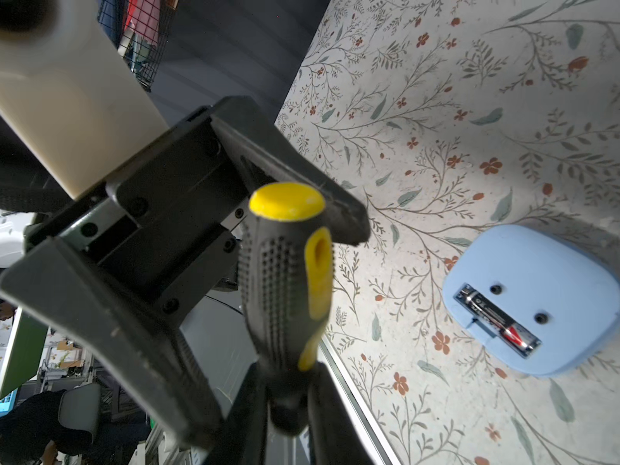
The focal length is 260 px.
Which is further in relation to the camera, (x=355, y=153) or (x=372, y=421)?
(x=355, y=153)

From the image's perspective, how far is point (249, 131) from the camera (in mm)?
96

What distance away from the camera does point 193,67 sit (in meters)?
0.530

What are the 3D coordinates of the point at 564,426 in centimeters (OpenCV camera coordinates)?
(18.4, 13.2, 20.7)

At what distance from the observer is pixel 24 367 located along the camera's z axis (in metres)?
0.616

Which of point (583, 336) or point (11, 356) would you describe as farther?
point (11, 356)

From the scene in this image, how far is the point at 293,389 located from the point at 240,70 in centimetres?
64.8

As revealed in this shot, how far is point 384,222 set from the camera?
34.7cm

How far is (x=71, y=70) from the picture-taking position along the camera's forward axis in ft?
0.232

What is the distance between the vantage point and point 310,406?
7.7 cm

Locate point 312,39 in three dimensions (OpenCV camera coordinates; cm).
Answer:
(0.3, -42.8, 61.3)

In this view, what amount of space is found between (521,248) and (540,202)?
60 millimetres

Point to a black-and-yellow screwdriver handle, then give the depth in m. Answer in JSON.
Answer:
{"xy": [284, 282], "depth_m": 0.062}

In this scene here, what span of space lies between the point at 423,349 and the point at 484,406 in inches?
2.42

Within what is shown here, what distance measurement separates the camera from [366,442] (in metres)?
0.310

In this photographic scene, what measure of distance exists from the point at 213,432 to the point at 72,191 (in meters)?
0.093

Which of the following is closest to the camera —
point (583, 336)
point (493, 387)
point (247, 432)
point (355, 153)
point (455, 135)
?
point (247, 432)

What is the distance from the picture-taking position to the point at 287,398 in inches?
3.01

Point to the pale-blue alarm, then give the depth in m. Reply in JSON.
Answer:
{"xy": [558, 273], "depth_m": 0.193}

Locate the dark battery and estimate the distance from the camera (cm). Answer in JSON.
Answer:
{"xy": [493, 318], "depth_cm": 21.4}
